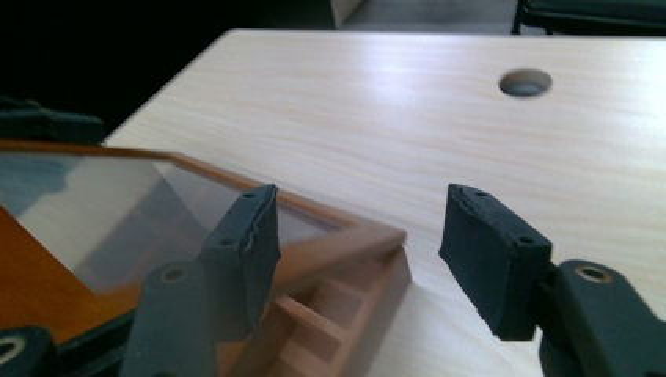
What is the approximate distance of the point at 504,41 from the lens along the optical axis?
404 mm

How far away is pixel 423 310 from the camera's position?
247 mm

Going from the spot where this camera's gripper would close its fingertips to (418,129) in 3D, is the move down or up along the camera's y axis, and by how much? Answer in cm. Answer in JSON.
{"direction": "up", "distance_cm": 7.1}

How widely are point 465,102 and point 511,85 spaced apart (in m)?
0.056

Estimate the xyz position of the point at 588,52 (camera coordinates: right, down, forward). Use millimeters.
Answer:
(268, -143, 354)

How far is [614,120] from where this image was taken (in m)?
0.296

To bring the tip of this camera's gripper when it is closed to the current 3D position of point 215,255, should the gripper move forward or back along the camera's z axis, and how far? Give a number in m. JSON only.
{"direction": "back", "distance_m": 0.043}

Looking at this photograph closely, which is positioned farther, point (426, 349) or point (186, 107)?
point (186, 107)

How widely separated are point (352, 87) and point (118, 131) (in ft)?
1.292

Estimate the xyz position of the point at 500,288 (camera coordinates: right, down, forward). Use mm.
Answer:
(38, 22, 76)

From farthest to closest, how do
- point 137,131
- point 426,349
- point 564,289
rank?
point 137,131 > point 426,349 > point 564,289

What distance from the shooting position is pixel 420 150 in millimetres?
340

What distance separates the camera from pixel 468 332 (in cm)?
23.0

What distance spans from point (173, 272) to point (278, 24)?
147.3cm

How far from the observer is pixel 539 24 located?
0.829 m

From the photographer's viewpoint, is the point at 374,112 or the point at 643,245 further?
the point at 374,112

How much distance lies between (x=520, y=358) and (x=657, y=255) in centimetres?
11.7

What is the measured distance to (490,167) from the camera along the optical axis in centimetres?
30.4

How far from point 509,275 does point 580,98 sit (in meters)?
0.335

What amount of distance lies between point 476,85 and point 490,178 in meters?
0.131

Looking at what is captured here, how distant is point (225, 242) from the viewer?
0.073 metres

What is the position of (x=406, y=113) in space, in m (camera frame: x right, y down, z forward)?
(0.083, -0.084, 0.378)

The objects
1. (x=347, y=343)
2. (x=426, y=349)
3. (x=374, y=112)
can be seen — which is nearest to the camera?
(x=347, y=343)

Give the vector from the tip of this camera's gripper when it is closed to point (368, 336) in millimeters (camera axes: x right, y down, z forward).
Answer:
(14, 84, 99)

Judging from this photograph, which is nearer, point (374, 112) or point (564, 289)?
point (564, 289)

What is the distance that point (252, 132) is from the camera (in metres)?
0.443

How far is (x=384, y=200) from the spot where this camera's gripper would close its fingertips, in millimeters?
208
